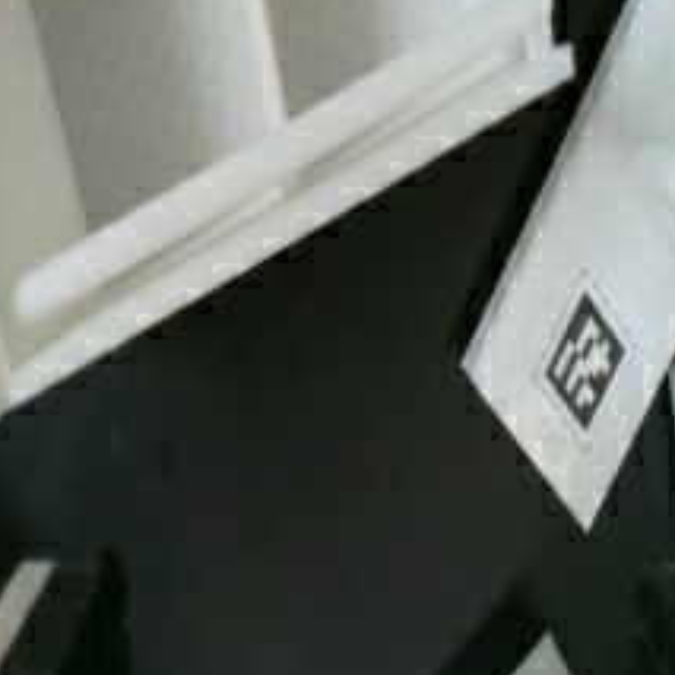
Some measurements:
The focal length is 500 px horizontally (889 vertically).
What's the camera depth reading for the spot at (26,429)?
16.4 centimetres.
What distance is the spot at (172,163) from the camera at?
15.2 centimetres.
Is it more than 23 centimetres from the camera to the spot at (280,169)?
No.
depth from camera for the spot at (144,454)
16.8 centimetres.
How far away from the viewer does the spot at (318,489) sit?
17.5 centimetres.
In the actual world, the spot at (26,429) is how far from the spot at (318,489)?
9.5 centimetres.
